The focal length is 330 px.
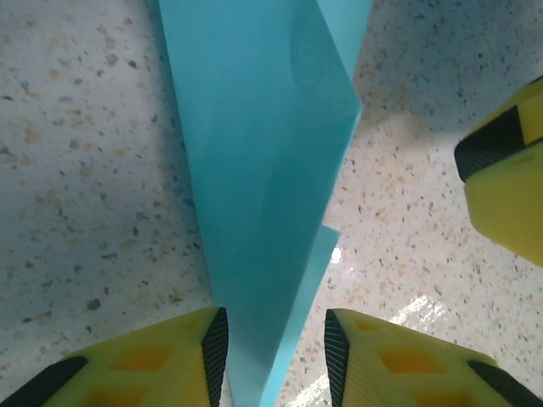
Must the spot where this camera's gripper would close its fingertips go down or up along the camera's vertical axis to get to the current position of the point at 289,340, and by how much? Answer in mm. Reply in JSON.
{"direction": "down", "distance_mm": 18}

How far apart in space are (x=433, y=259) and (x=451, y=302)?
26 mm

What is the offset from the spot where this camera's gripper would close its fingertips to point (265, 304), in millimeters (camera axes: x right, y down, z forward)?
(-3, 2, 26)

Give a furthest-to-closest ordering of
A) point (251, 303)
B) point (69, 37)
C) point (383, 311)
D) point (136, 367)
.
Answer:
point (383, 311)
point (251, 303)
point (69, 37)
point (136, 367)

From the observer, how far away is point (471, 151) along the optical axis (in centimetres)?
11.2

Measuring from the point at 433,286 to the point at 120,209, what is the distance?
0.14 metres

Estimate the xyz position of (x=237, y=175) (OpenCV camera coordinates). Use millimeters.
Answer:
(-11, -9, 110)

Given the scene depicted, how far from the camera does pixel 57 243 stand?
3.74 inches

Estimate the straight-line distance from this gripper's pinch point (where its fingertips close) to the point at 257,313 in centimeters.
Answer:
2.7

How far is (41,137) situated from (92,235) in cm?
3.1

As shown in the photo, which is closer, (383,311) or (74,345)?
(74,345)

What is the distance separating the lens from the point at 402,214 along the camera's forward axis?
140 millimetres

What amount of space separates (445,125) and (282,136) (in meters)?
0.08

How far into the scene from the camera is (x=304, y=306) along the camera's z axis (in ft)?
0.41

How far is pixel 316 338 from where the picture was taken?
0.13 metres

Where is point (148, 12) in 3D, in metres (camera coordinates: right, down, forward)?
(-0.036, -0.057, 0.097)

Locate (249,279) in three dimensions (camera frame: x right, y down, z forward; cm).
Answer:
(-0.8, 2.7, 11.6)

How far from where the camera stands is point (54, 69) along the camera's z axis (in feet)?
0.30

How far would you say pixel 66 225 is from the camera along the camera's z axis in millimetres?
95

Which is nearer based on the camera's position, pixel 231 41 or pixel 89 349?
pixel 89 349

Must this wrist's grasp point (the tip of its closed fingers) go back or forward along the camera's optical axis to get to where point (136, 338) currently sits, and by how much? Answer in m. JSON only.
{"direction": "back", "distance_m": 0.022}

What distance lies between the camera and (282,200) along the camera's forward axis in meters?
0.12

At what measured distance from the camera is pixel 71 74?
0.302ft

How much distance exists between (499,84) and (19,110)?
0.19 metres

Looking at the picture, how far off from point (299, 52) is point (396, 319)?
0.384 feet

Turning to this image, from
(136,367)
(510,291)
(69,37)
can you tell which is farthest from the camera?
(510,291)

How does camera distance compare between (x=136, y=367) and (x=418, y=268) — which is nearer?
(x=136, y=367)
